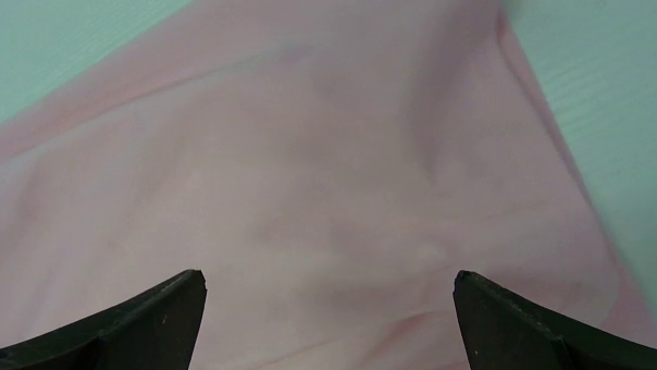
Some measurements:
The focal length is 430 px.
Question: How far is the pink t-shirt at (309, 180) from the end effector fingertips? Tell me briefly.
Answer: It measures 0.076 m.

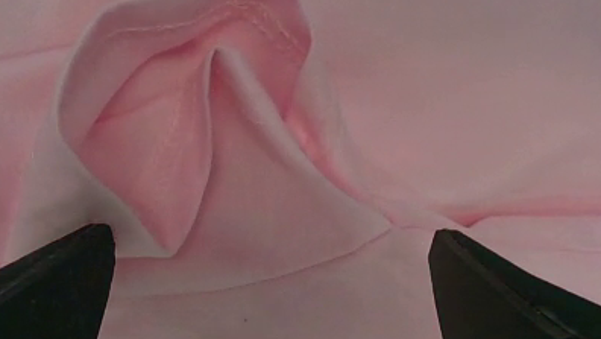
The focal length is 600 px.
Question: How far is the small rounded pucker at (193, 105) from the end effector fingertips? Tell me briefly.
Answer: It measures 0.052 m.

